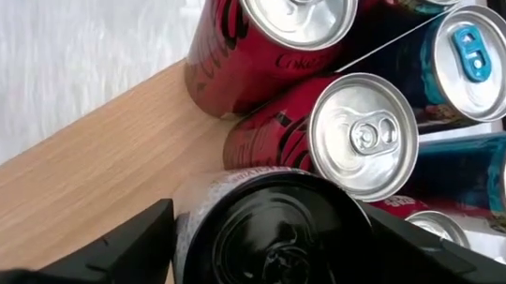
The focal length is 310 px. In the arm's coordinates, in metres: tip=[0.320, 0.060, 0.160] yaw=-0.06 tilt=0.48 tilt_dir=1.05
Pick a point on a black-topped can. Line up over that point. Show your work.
Black-topped can: at (277, 246)
Where the gripper would land: (263, 218)
Gap right in the picture ~ -0.006 m (as if seen from straight overhead; perspective puts the point's pixel right of the landing spot)
Gap up in the picture ~ -0.005 m
Picture right, in the arm's axes = (cos(yaw), sin(yaw)) = (cos(-0.06), sin(-0.06)) = (0.998, -0.060)
Picture up, in the arm's axes = (-sin(yaw), cos(yaw)) = (0.060, 0.998)
Move = gap right * picture right + gap up * picture up = -0.006 * (0.998, -0.060) + (-0.005) * (0.060, 0.998) = (-0.006, -0.005) m
Target = tip + move = (0.320, 0.060) + (-0.006, -0.005) = (0.314, 0.055) m
Distance to move = sqrt((-0.006)**2 + (-0.005)**2) = 0.008 m
Lined up already (within 0.02 m)? 0.008 < 0.02, so yes
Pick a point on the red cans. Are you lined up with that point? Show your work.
Red cans: at (362, 135)
Where the gripper would land: (263, 218)
Gap right in the picture ~ 0.044 m
Gap up in the picture ~ 0.033 m
Picture right, in the arm's axes = (cos(yaw), sin(yaw)) = (cos(-0.06), sin(-0.06)) = (0.998, -0.060)
Picture up, in the arm's axes = (-sin(yaw), cos(yaw)) = (0.060, 0.998)
Move = gap right * picture right + gap up * picture up = 0.044 * (0.998, -0.060) + 0.033 * (0.060, 0.998) = (0.046, 0.030) m
Target = tip + move = (0.320, 0.060) + (0.046, 0.030) = (0.366, 0.090) m
Distance to move = sqrt(0.046**2 + 0.030**2) = 0.055 m
Lined up (within 0.02 m)? 0.055 >= 0.02, so no
